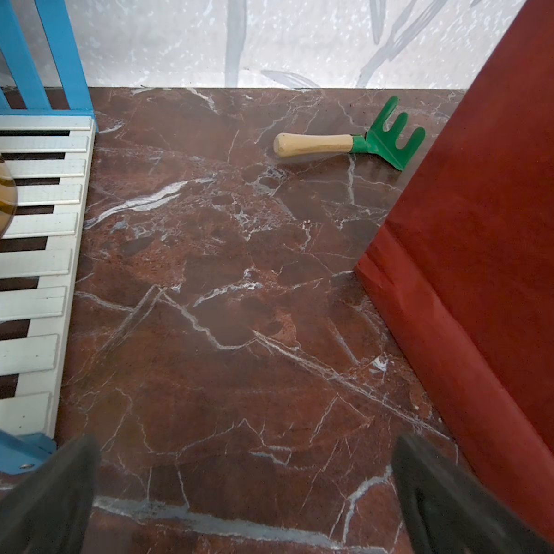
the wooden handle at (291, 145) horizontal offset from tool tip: right by 1.8 in
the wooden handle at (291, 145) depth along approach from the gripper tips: 10.7 in
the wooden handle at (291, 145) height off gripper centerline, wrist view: up by 2.2 in
